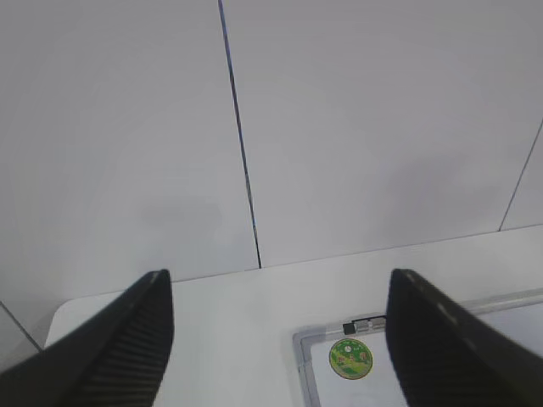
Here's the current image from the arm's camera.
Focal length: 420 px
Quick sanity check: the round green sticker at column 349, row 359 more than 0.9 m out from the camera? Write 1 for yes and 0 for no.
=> 0
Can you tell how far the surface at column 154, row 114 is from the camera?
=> 0.460 m.
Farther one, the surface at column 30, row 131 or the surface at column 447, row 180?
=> The surface at column 447, row 180.
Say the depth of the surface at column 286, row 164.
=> 0.532 m.
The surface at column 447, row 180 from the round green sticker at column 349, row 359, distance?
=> 0.279 m.
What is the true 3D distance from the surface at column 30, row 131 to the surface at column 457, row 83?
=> 0.480 m.
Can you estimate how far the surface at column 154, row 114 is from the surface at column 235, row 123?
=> 0.089 m.
